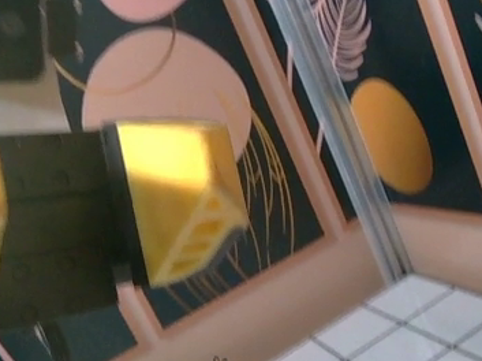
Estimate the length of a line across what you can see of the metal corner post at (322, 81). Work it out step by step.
Real size ~ 5.2 cm
Opposite edges: (304, 89), (336, 76)
Size in the image = sqrt((336 - 304)**2 + (89 - 76)**2) = 35 px
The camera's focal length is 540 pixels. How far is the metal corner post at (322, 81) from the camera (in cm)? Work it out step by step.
Depth = focal length * real size / size in the image = 540 * 5.2 / 35 = 80.2 cm
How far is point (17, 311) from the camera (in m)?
0.179
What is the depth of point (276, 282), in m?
0.881
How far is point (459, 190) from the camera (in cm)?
70.9
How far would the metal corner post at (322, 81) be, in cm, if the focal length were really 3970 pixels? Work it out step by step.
Depth = focal length * real size / size in the image = 3970 * 5.2 / 35 = 589.8 cm
